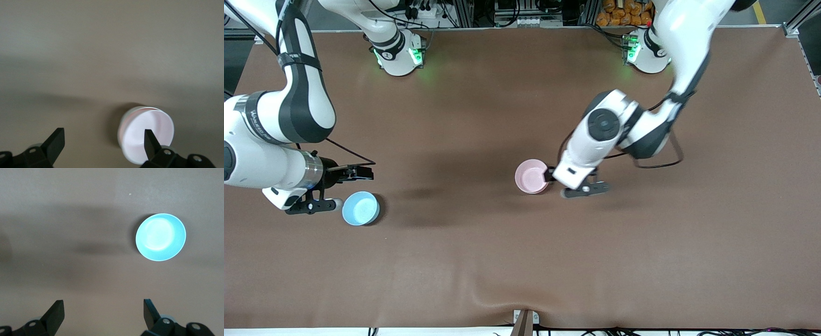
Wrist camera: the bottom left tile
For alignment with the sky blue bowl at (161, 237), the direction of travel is right.
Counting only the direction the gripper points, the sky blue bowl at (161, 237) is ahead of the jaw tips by 0.208 meters.
